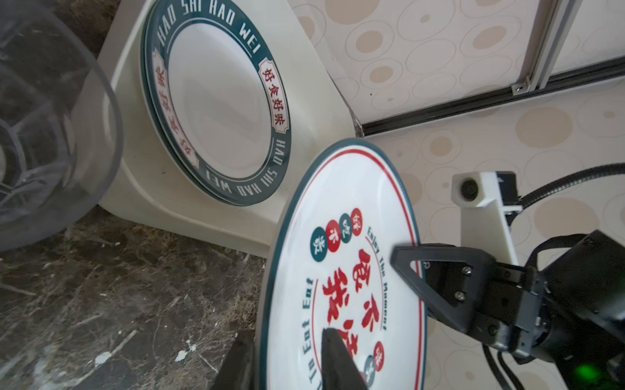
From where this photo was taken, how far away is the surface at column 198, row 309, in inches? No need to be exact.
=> 9 in or so.
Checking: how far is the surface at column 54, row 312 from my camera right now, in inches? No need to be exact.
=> Roughly 6 in.
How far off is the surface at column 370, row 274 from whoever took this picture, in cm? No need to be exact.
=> Its depth is about 20 cm.
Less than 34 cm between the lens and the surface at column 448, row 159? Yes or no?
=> No.
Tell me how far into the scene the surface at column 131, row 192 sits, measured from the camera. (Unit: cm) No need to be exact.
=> Around 12 cm.
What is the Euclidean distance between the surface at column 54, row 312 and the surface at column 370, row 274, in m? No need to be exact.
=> Around 0.20 m, point to point.
